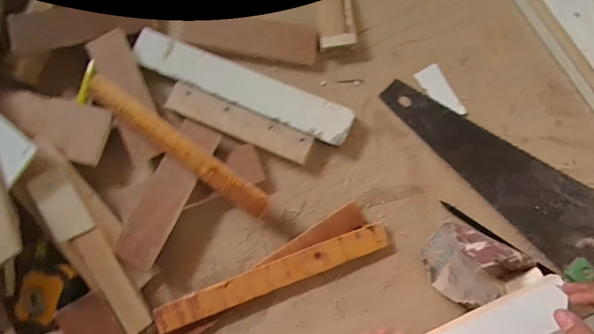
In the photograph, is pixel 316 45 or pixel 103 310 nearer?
pixel 103 310

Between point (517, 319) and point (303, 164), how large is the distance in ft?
0.964

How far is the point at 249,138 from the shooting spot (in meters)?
0.459

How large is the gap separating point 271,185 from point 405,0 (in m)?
0.322

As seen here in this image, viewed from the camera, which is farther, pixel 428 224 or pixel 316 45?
pixel 316 45

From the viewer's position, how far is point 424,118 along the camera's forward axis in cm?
46.3

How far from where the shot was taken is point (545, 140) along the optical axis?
0.440 meters

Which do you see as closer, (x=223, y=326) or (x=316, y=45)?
(x=223, y=326)

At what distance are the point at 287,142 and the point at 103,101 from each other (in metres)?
0.257

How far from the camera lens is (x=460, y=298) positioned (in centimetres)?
40.9

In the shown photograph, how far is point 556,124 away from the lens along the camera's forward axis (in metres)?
0.441

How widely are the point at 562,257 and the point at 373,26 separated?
0.370 meters

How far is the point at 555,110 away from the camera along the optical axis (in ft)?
1.462

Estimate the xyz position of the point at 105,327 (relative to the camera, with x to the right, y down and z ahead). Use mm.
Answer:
(-228, 192, 417)

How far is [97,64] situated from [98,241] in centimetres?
23.9

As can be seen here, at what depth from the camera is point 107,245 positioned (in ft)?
1.440

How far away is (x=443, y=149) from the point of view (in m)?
0.450

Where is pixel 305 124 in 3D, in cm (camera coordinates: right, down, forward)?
(1.1, -5.6, 45.9)

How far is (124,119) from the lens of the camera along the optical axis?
461 millimetres

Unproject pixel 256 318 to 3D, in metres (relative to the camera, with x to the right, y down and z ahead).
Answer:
(-0.051, 0.189, 0.436)

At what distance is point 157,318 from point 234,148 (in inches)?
9.13
